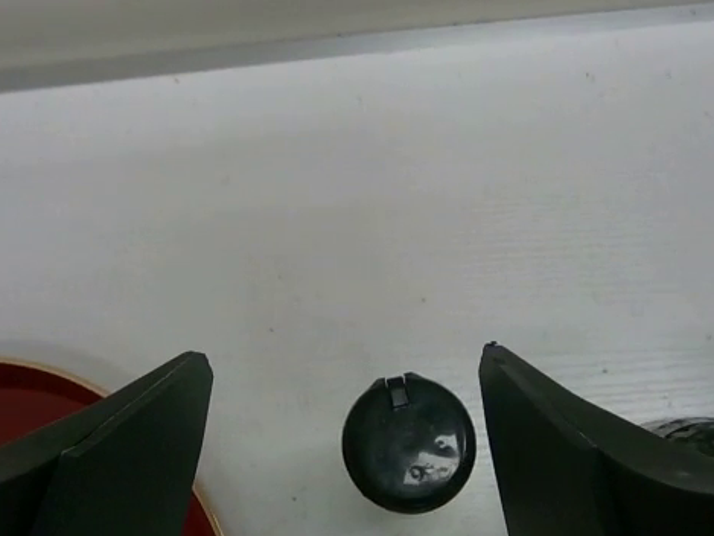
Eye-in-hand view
Is it the case that pixel (x=497, y=369) lies farther from the camera than pixel (x=226, y=360)?
Answer: nope
what is distance of pixel (x=530, y=417) to the camera
Round it.
Answer: 10cm
What's the depth of pixel (x=401, y=12) in this frame? Round it.
Answer: 38cm
Find the difference in distance from the camera, pixel (x=694, y=370) versus pixel (x=195, y=360). Round it.
Answer: 14cm
How far is pixel (x=360, y=92) from me, looking through this camera? Round it.
Answer: 36cm
